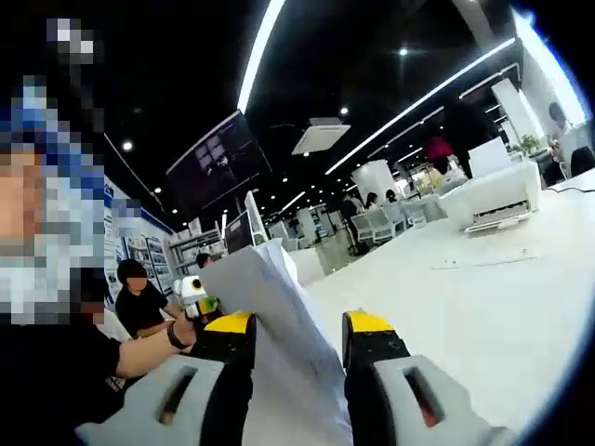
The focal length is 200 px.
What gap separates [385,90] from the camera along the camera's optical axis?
8.892 feet

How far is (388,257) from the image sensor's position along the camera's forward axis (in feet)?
2.285

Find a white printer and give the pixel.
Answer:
(488, 200)

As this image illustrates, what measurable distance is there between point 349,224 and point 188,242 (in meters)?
3.983

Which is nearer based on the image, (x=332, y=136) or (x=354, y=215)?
(x=332, y=136)

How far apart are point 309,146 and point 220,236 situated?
3.122 m

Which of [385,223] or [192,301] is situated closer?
[192,301]

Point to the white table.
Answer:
[483, 316]

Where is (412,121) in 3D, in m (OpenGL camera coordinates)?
(3.055, 2.813, -4.031)

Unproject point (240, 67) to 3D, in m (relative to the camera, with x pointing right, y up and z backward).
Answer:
(-0.676, 1.860, -1.651)

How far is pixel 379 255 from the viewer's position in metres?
0.787

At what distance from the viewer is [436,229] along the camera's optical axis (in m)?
0.739

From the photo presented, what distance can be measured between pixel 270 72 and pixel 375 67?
163.8 centimetres

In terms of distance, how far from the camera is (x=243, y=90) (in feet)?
5.375

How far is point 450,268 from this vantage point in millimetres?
351

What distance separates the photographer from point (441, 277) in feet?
1.126

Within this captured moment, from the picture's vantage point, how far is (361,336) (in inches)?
2.99

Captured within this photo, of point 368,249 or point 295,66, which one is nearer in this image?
point 295,66

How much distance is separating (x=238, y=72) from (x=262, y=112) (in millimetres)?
935
